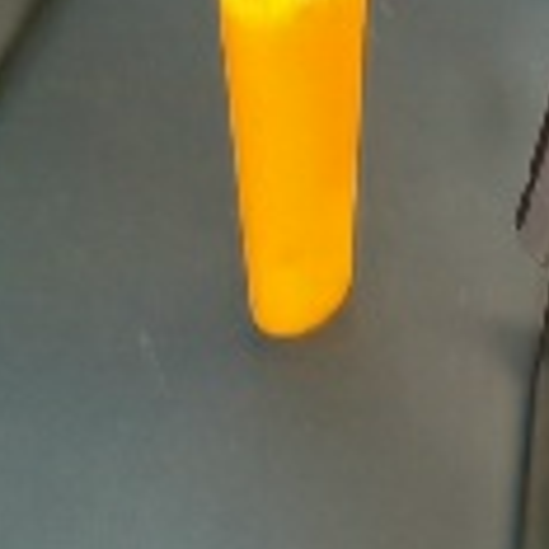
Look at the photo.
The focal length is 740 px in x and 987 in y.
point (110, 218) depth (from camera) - 253 mm
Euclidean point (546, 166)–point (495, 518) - 109 mm
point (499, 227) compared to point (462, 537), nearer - Point (462, 537)
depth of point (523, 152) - 255 mm
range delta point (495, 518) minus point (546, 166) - 87 mm
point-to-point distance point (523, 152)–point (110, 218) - 145 mm
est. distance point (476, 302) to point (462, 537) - 56 mm
